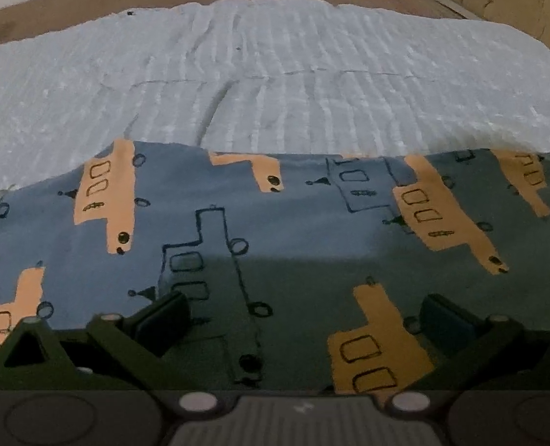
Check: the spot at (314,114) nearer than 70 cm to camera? Yes.
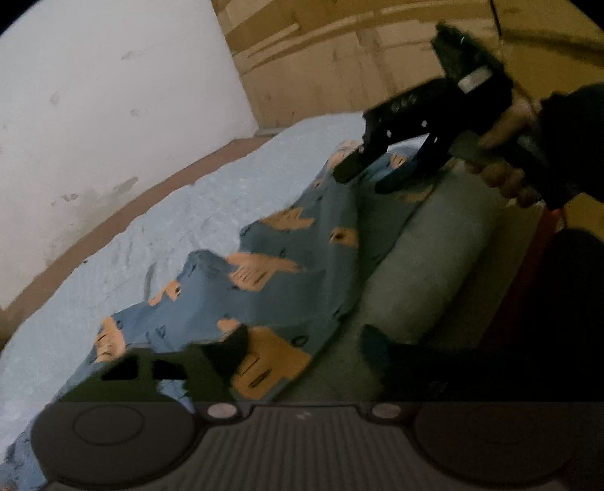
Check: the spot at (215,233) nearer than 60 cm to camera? Yes.
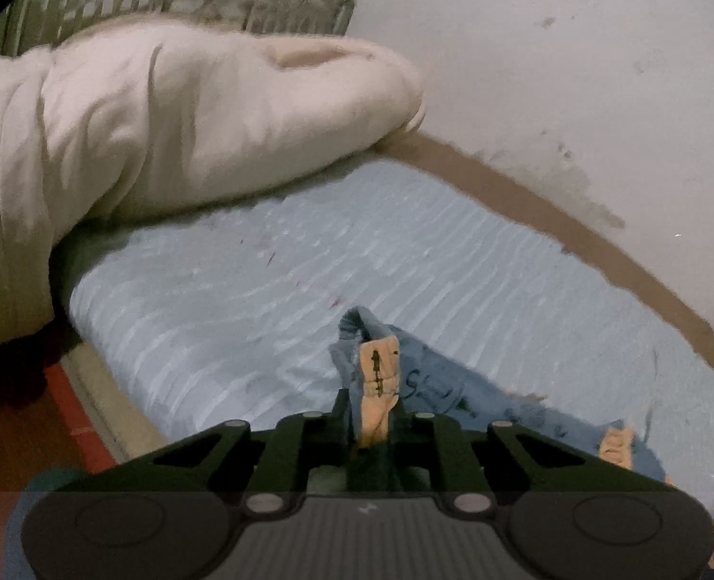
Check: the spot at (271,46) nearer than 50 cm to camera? No.
